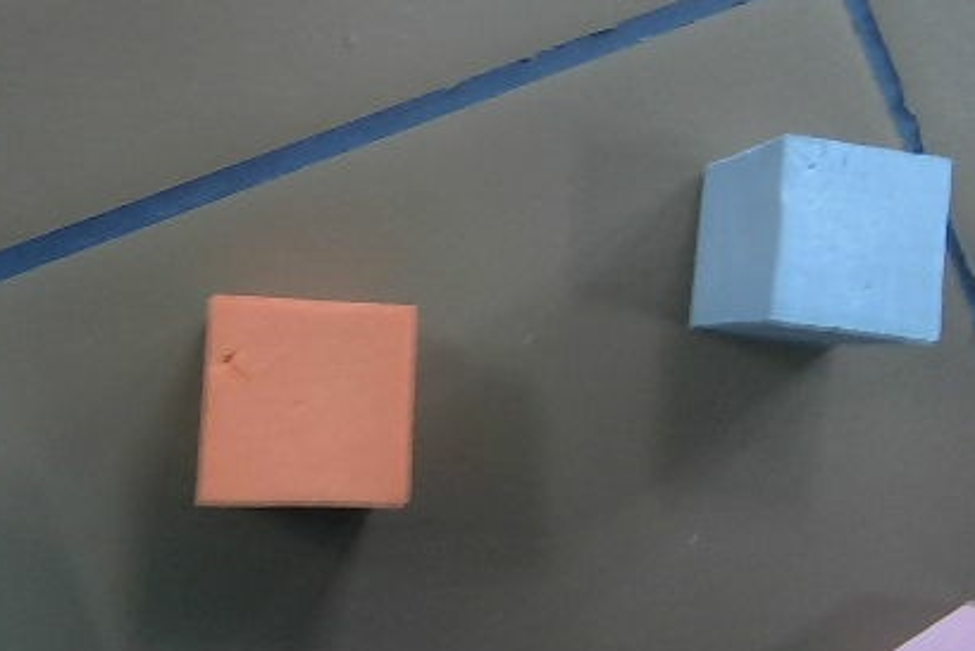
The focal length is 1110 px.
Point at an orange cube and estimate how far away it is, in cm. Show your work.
Pixel: (311, 380)
Edge pixels: (204, 399), (414, 407)
Apparent size = sqrt((414 - 204)**2 + (407 - 399)**2) = 210 px
Physical size ~ 6.2 cm
Distance = focal length * physical size / apparent size = 1110 * 6.2 / 210 = 32.8 cm
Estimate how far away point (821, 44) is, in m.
0.430
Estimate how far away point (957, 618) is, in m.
0.411
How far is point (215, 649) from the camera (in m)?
0.375
